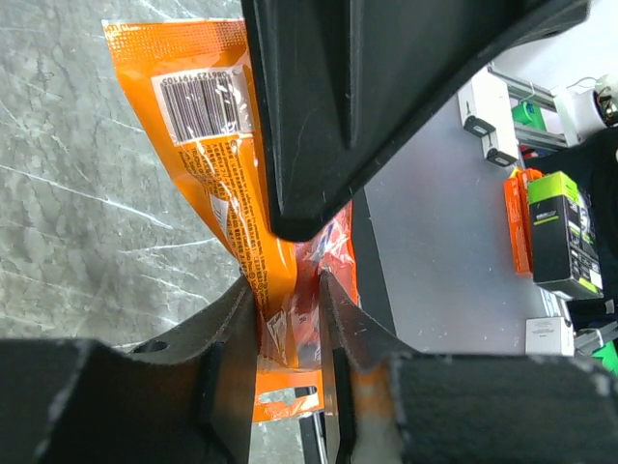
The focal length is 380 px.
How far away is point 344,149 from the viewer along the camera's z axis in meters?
0.100

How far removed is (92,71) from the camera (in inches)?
13.36

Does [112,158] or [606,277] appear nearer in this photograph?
[112,158]

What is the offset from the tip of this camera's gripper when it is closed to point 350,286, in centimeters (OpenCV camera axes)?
(2.3, 0.3, 0.2)

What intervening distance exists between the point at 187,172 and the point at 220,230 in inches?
0.77

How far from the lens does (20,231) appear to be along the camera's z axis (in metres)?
0.281

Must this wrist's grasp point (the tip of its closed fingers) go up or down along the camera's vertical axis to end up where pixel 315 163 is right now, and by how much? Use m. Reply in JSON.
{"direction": "up", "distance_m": 0.037}

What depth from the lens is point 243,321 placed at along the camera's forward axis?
9.7cm

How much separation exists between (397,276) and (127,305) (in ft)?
1.024

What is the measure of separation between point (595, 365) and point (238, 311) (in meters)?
0.080

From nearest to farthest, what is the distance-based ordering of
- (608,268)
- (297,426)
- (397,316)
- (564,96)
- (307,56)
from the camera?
(307,56) → (297,426) → (397,316) → (608,268) → (564,96)

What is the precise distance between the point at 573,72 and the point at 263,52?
1478 mm

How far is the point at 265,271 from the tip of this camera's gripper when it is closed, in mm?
34

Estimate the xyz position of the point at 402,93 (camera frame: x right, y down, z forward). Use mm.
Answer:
(23, -35, 93)

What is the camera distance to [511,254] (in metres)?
0.642

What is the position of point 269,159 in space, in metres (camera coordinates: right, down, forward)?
(-0.010, -0.020, 0.103)

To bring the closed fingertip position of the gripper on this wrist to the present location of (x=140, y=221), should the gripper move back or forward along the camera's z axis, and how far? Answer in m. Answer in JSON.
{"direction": "forward", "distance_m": 0.181}

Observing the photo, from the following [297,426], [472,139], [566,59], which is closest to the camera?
[297,426]

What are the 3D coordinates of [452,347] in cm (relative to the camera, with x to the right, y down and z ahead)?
(19.3, 15.1, 50.3)

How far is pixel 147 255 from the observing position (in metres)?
0.326

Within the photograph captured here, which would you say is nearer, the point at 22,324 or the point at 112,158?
the point at 22,324

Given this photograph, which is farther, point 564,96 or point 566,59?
point 566,59

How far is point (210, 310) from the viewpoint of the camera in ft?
0.326

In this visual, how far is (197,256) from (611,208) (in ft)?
2.628

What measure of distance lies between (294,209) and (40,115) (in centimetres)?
30.8

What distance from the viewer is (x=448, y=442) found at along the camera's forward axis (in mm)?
29

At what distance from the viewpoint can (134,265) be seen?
1.045 ft
